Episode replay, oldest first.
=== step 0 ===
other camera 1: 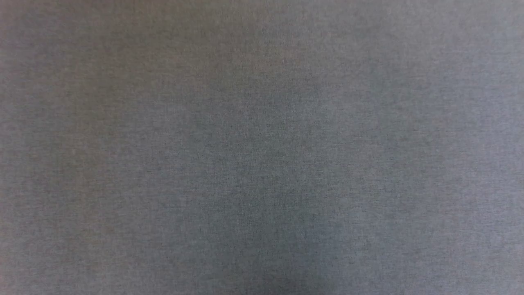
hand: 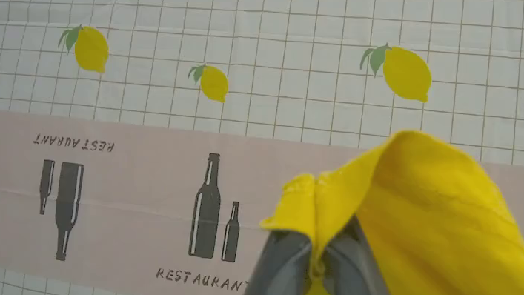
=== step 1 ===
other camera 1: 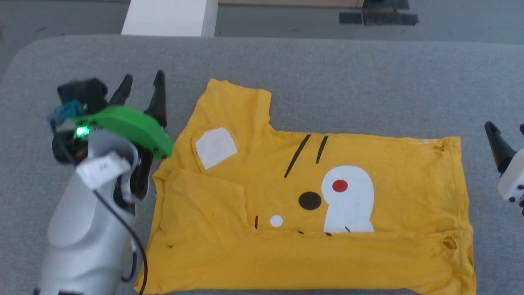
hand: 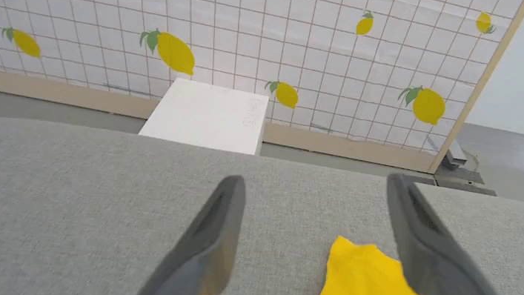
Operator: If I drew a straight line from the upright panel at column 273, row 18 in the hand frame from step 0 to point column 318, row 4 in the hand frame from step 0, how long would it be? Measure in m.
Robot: Somewhere around 0.085 metres.
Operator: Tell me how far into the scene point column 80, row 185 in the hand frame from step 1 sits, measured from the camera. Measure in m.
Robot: 0.317 metres or so.
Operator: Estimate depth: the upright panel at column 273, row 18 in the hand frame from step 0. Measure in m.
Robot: Depth: 0.680 metres.
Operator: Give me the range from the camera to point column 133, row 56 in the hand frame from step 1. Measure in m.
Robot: I'd estimate 0.877 metres.
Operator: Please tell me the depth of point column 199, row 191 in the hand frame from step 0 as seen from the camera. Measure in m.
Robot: Around 0.656 metres.
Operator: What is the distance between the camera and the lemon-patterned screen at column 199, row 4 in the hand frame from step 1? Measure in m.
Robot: About 0.776 metres.
